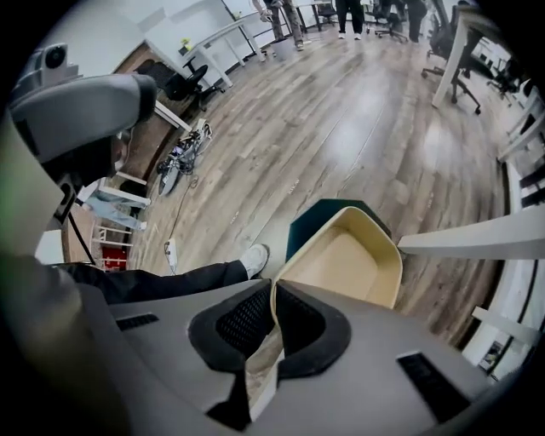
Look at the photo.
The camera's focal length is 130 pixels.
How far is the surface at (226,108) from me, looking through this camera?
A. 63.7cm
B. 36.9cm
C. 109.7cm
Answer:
C. 109.7cm
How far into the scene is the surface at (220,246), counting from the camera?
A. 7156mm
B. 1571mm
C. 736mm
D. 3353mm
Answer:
C. 736mm
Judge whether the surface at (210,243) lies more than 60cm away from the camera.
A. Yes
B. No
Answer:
A. Yes
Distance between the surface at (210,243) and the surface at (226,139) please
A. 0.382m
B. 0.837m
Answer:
B. 0.837m
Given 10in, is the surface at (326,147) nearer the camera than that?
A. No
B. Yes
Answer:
A. No
